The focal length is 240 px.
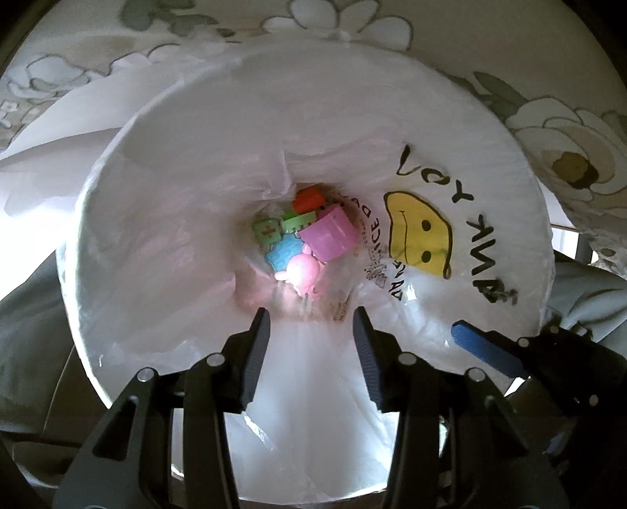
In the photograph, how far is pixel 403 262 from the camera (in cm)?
22.2

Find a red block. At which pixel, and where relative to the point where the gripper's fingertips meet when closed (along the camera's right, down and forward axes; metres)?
(310,199), offset (-0.001, -0.105, 0.157)

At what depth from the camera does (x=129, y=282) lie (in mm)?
81

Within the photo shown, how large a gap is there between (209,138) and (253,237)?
24.8cm

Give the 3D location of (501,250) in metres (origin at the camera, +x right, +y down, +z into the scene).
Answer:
(0.120, -0.004, 0.117)

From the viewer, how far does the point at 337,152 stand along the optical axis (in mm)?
135

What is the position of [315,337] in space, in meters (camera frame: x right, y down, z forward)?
(0.005, 0.097, 0.276)

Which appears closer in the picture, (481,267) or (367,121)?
(367,121)

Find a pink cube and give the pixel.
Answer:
(329, 233)

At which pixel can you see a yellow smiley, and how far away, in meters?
[417, 235], 0.197 meters

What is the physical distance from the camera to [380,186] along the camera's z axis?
0.188m

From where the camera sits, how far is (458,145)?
0.087m

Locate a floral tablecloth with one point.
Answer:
(557, 129)

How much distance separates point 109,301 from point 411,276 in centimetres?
23.2

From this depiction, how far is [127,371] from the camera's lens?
77 millimetres

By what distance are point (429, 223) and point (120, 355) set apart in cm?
22.3

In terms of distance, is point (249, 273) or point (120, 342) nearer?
point (120, 342)

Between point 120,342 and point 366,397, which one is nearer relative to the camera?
point 120,342

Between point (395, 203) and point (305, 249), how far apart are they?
15.1 centimetres

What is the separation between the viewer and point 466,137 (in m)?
0.079

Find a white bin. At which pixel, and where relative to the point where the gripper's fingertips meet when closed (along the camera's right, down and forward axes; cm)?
(165, 188), offset (-5.6, -6.1, -5.3)

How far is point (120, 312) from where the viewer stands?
77 mm

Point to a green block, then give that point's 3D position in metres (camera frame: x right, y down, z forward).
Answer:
(267, 231), at (-0.058, -0.034, 0.320)
